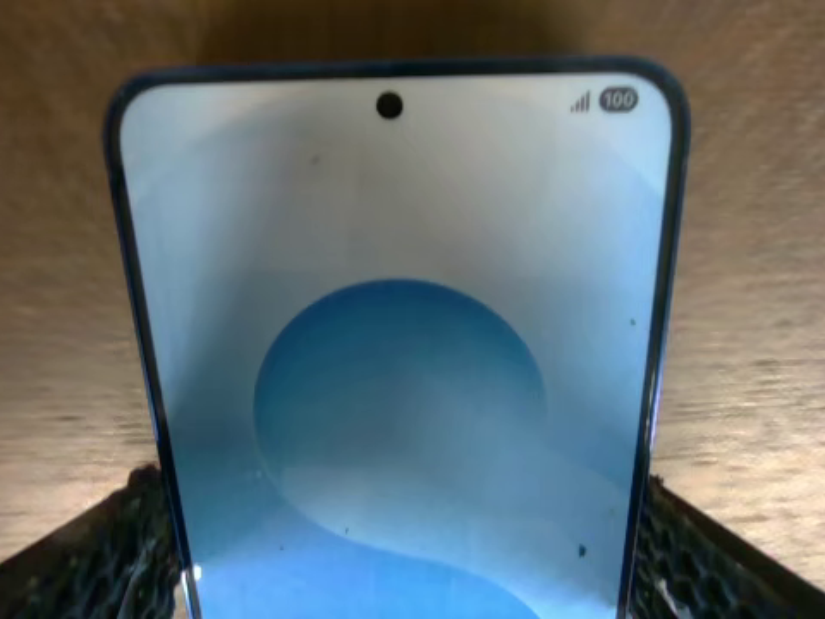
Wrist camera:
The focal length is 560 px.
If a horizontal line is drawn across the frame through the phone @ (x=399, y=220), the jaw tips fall below it.
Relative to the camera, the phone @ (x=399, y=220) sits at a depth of 2.8 inches.
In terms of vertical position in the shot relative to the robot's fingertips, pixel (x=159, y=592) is further down.
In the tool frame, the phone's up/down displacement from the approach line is 2.0 inches up.
